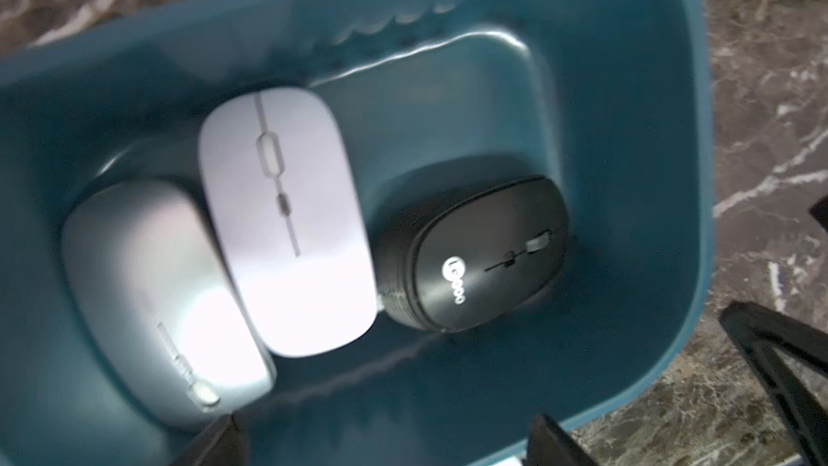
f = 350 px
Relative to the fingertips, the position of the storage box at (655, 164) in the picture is higher.
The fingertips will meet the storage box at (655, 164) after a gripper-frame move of 101 millimeters right, 50 millimeters up and 65 millimeters forward.
